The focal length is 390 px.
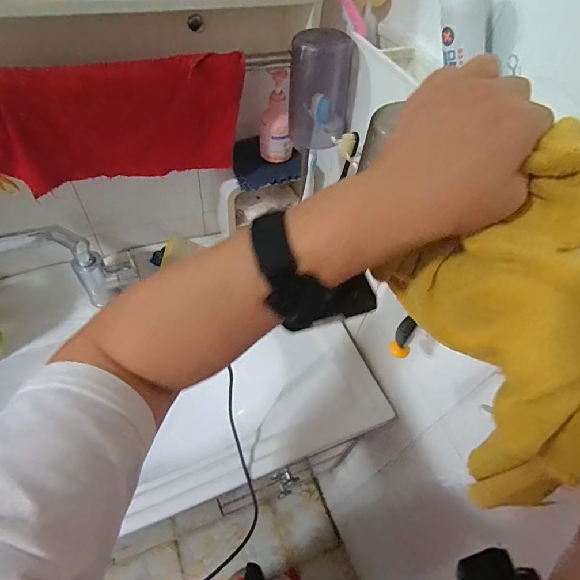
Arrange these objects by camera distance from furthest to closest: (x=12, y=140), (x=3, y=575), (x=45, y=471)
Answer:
(x=12, y=140) > (x=45, y=471) > (x=3, y=575)

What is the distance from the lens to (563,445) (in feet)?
0.583

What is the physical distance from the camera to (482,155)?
0.645ft

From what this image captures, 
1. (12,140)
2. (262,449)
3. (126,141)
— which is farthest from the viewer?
(262,449)

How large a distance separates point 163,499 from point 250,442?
0.144 m

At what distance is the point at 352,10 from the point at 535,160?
0.304 m

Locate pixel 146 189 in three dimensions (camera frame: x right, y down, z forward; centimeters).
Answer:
(-27.1, -18.9, 72.6)

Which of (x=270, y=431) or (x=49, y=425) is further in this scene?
(x=270, y=431)

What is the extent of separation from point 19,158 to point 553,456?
59.3 cm

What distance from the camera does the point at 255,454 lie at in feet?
1.957

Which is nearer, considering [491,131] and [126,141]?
[491,131]

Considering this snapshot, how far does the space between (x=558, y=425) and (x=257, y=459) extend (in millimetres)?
485

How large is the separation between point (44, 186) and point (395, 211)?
1.644 ft

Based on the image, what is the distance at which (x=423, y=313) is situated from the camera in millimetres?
274

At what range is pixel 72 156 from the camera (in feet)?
1.642

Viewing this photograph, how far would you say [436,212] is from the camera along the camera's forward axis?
0.208 m

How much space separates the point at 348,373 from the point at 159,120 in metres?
0.494

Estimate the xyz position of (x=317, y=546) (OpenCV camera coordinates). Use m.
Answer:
(0.084, 0.782, 1.201)

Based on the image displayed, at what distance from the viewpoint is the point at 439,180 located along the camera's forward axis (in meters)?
0.205

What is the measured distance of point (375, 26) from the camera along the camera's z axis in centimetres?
43.3

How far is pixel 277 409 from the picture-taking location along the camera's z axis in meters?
0.656

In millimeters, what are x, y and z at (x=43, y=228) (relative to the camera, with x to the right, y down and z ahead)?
(-385, -96, 598)

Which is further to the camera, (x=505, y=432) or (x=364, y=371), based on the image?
(x=364, y=371)
